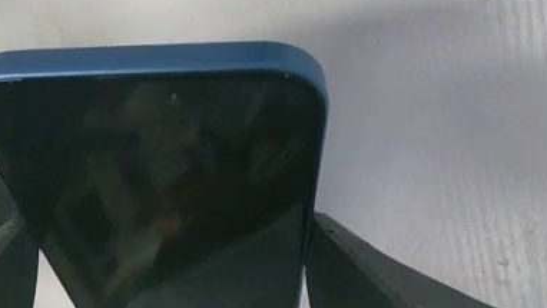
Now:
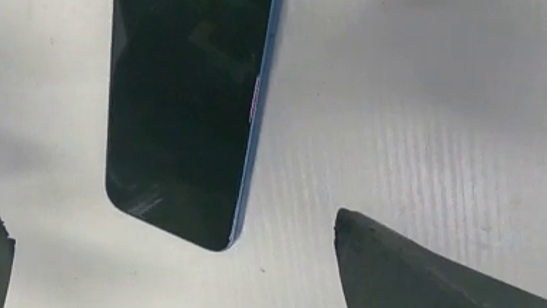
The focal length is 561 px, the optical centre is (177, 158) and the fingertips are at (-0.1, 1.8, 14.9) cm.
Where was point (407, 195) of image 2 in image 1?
[422, 232]
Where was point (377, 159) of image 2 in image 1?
[402, 206]
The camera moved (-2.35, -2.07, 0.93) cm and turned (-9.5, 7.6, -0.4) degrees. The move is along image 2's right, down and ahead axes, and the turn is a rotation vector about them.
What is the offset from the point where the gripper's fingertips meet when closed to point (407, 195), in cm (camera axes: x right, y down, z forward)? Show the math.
Same point in image 1: (422, 232)
Lens distortion: small
With the camera's turn undone = (422, 232) rotated by (9.5, -7.6, 0.4) degrees = (336, 139)
Shift in x = 336 - 407 = -71 px
Pixels from centre = 336 - 177 = 159 px
Depth = (focal length * move right - pixels from centre * move ahead) / shift = (561 * (-2.35) - 159 * 0.93) / (-71) = (-1318.35 - 147.87) / (-71) = -1466.22 / (-71) = 20.7 cm
Right of the camera = (x - centre x) * depth / focal length = (407 - 177) * 20.7 / 561 = 8.5 cm
Down from the camera = (y - centre y) * depth / focal length = (195 - 158) * 20.7 / 561 = 1.4 cm
Offset = (right, down, depth) - fingertips = (8.5, 1.4, 20.7) - (-0.1, 1.8, 14.9) = (8.6, -0.4, 5.8) cm
Between the fingers? no
